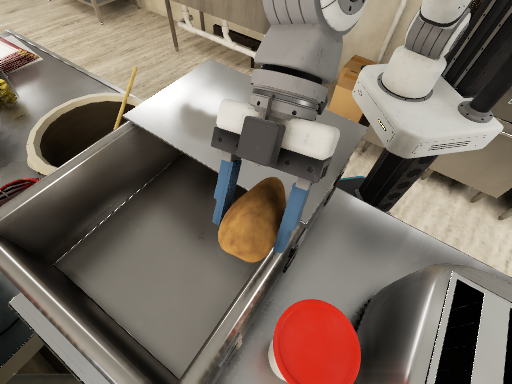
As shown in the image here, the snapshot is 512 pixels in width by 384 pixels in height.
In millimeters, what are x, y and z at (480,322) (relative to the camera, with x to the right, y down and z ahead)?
(267, 155, 313)

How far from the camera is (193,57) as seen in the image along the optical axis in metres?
2.687

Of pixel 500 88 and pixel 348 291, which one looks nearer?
pixel 348 291

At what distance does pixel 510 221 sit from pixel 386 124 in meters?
1.667

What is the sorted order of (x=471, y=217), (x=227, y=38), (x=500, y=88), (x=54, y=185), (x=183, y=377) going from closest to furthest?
(x=183, y=377) → (x=54, y=185) → (x=500, y=88) → (x=471, y=217) → (x=227, y=38)

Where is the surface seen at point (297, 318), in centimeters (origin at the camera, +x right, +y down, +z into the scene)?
(4.7, 14.4, 30.1)

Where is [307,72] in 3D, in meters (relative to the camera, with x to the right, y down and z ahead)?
(0.042, -0.097, 0.213)

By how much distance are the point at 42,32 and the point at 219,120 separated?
12.528 feet

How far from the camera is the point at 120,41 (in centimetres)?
280.5

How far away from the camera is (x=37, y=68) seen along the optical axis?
46.59 inches

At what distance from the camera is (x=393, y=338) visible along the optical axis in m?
0.334

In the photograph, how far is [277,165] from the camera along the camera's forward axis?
23.7cm

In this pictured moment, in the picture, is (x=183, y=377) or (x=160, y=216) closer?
(x=183, y=377)

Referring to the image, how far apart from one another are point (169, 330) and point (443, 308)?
15.00 inches

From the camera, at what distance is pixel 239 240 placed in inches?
9.53

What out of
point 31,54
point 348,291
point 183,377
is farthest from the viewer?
point 31,54

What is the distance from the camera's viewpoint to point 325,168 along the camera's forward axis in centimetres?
24.3

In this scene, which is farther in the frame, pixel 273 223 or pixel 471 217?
pixel 471 217

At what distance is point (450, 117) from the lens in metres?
0.732

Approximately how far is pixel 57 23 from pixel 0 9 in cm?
82.0

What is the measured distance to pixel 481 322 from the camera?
313mm

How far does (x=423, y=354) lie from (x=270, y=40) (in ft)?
1.187

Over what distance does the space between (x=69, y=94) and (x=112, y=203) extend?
87.2cm
